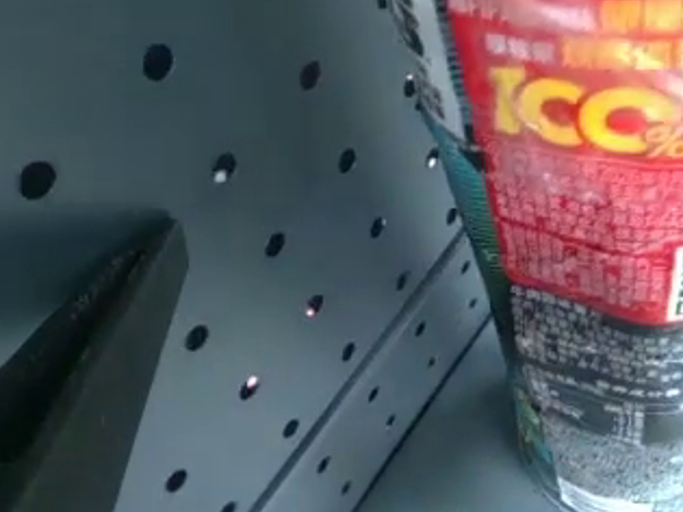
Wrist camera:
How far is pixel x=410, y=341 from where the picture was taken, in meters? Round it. Approximately 0.20 m.
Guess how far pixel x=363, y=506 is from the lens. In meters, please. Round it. Approximately 0.22 m.
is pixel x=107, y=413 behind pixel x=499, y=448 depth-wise No.
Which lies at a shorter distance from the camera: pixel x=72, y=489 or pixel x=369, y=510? Pixel x=72, y=489.
